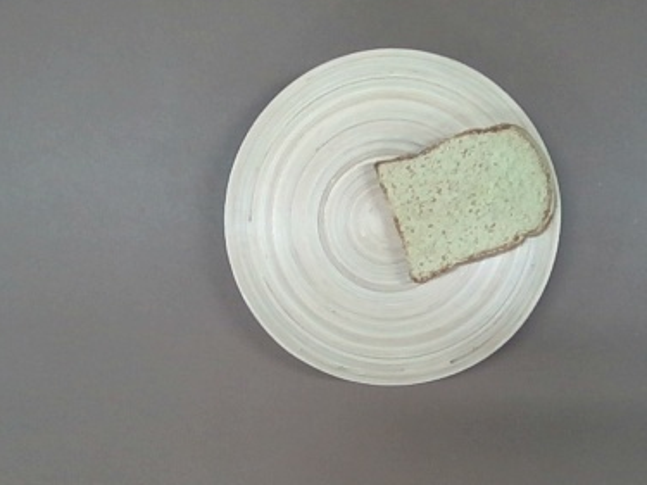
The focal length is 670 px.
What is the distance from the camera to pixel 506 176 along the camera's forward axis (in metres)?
0.596

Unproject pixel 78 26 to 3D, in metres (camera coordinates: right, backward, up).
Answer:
(-0.231, -0.656, 0.202)

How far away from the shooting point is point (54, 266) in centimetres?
65.7

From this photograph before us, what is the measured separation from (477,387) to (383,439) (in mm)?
106

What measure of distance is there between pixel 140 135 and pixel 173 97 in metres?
0.048

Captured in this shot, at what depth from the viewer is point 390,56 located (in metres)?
0.616

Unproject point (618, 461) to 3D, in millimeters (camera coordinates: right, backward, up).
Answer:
(293, -638, -217)

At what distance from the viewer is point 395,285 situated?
0.637 metres

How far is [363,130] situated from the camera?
2.076 feet

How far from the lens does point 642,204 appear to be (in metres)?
0.639

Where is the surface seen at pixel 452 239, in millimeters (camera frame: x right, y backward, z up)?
(118, -610, 2)

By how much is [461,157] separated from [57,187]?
38.4 centimetres

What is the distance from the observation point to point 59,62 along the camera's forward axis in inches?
25.86

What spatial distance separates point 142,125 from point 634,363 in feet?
1.736

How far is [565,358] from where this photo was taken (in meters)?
0.642

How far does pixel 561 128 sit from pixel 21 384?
1.913ft

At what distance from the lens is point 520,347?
2.117ft

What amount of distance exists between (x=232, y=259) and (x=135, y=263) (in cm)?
10.4
